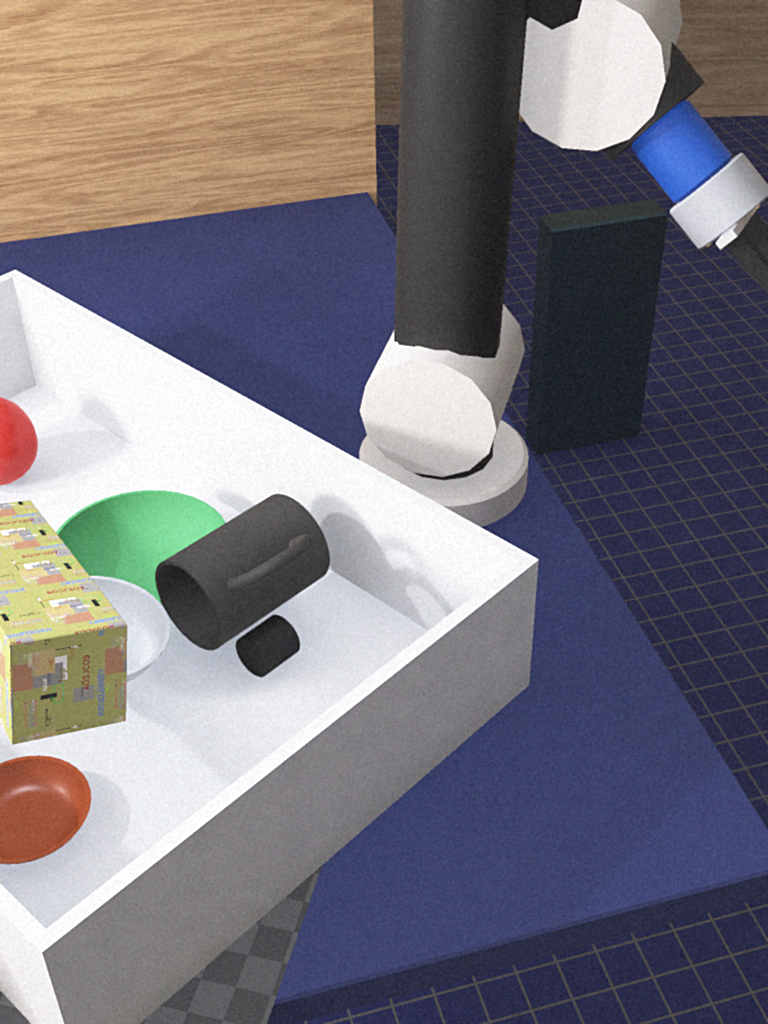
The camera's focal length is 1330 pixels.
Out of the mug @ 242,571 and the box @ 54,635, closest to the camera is the box.
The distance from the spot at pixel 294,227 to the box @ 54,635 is 875mm.
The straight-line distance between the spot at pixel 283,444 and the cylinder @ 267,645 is 162mm.
